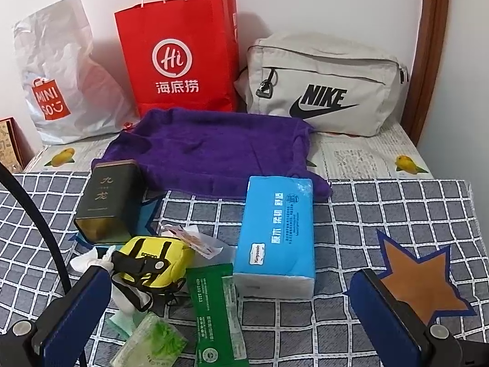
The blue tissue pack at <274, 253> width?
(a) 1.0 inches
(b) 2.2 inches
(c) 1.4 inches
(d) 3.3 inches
d
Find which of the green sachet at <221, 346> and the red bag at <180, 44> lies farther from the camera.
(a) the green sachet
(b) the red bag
b
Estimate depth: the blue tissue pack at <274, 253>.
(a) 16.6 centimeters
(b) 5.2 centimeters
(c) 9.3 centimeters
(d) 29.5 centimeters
d
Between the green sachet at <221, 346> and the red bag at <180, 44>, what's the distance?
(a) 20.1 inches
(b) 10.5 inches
a
